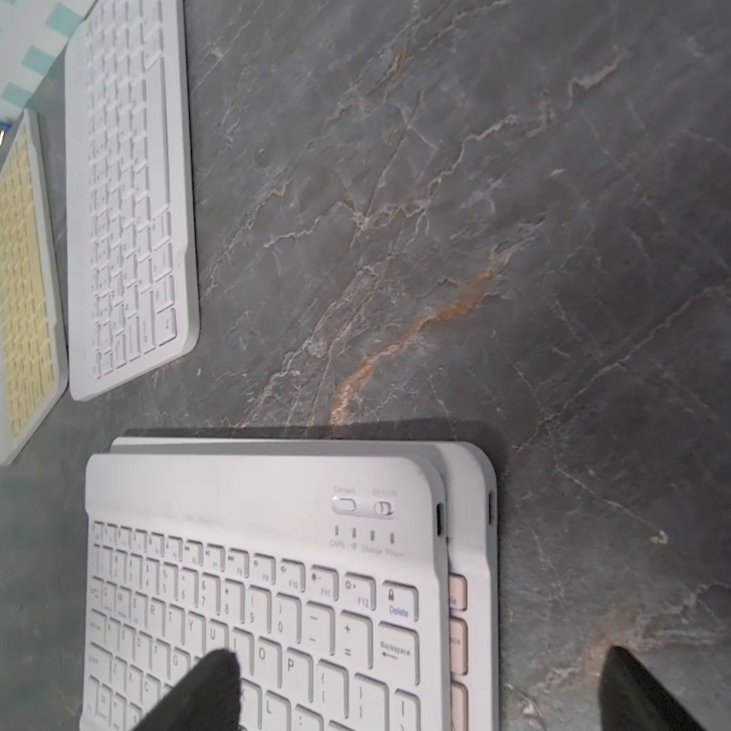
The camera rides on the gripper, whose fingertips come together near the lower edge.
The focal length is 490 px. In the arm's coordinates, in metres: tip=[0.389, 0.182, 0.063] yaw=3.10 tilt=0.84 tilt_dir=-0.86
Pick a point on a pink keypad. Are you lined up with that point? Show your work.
Pink keypad: at (477, 629)
Going straight down, the gripper lands at: (537, 622)
Offset right in the image ~ -0.018 m
Offset up in the image ~ -0.005 m
Image right, in the arm's axes = (cos(yaw), sin(yaw)) = (cos(3.10), sin(3.10)) = (-0.999, 0.042)
Image up, in the arm's axes = (-sin(yaw), cos(yaw)) = (-0.042, -0.999)
Move = offset right * image right + offset up * image up = -0.018 * (-0.999, 0.042) + (-0.005) * (-0.042, -0.999) = (0.018, 0.004) m
New position = tip + move = (0.389, 0.182) + (0.018, 0.004) = (0.407, 0.186) m
Length of the move = sqrt(0.018**2 + 0.004**2) = 0.018 m
Lined up (within 0.02 m)? 0.018 < 0.02, so yes
